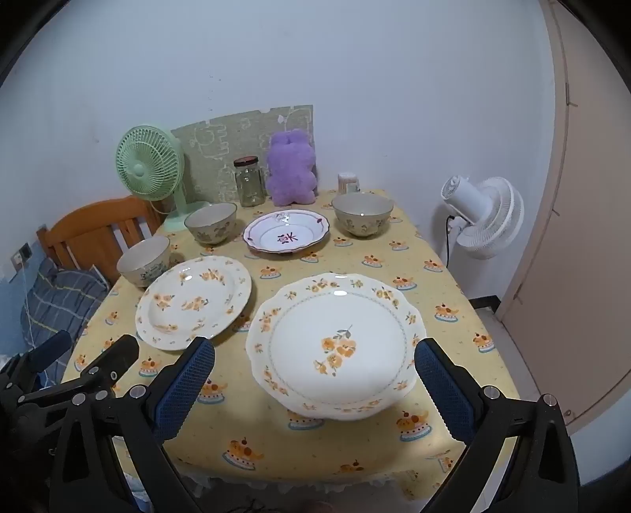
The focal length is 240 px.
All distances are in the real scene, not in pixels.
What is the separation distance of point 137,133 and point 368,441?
2.373 feet

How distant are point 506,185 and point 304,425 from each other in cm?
79.4

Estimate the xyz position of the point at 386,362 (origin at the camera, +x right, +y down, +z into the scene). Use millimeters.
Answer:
(86, 108, 263)

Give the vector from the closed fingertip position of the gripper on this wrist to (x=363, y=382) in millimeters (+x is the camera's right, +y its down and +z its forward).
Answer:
(55, 89, 118)

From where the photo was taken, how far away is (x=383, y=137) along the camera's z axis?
0.653 meters

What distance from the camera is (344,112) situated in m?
0.605

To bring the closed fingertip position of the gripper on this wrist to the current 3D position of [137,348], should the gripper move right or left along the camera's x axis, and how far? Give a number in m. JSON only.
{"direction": "left", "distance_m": 0.121}

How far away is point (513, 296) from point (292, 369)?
52.23 inches

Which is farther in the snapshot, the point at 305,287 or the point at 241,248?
the point at 241,248

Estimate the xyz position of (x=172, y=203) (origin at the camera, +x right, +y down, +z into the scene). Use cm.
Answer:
(-50.2, -23.7, 73.8)

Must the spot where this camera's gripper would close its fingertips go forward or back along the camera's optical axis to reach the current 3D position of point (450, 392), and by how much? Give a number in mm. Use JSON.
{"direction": "back", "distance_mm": 59}

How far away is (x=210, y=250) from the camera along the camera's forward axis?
50.8 centimetres

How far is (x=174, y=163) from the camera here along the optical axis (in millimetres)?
476

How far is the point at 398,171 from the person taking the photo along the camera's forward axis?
28.41 inches

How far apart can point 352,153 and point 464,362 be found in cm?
64.9

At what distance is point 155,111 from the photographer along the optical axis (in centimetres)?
53.0

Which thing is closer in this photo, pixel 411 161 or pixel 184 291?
pixel 184 291

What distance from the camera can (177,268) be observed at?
402 mm

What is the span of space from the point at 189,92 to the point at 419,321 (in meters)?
0.823

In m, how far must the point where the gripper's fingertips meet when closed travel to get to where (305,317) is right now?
0.202

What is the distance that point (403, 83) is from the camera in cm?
54.1

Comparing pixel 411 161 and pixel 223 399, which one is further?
pixel 411 161

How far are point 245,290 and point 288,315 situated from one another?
75 mm

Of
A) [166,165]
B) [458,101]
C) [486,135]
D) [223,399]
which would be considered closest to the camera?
[223,399]

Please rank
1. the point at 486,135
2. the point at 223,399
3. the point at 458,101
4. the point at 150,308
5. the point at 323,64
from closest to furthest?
1. the point at 223,399
2. the point at 150,308
3. the point at 323,64
4. the point at 458,101
5. the point at 486,135

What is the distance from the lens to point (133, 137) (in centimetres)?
40.1

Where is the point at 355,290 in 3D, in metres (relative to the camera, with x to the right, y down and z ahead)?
(0.060, 0.029, 0.348)
